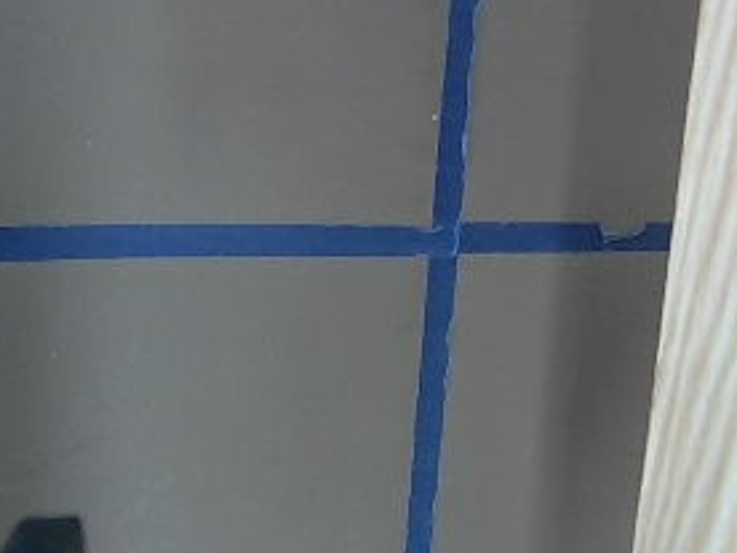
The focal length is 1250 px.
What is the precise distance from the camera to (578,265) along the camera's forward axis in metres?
0.412

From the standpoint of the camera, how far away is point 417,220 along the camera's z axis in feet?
1.277

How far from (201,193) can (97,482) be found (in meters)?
0.093

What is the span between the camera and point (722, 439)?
21.5cm

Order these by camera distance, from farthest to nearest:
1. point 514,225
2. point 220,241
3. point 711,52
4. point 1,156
point 514,225, point 220,241, point 1,156, point 711,52

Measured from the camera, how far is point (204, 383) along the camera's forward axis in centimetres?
38.1

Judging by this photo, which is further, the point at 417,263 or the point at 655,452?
the point at 417,263

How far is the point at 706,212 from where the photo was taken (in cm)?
21.8

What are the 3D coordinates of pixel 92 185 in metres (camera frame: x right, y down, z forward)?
(-0.078, -0.026, 0.354)

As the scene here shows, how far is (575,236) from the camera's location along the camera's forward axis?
0.408 m

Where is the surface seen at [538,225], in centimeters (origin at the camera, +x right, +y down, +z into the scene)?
(5.5, -1.6, 40.3)

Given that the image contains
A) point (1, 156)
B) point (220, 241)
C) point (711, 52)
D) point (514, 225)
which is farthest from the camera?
point (514, 225)

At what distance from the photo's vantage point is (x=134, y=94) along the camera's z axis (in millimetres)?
352

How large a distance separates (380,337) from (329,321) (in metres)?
0.018

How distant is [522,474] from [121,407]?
139mm

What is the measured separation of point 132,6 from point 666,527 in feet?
0.673

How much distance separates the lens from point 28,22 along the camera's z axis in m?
0.337

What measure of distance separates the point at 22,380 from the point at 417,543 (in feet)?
0.468

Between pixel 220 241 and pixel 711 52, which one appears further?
pixel 220 241

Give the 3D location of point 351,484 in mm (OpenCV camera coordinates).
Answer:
(-6, 67, 406)

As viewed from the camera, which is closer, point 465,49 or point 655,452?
point 655,452

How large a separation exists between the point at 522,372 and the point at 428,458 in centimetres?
4.2

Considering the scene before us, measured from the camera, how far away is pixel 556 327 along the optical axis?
41.5 cm
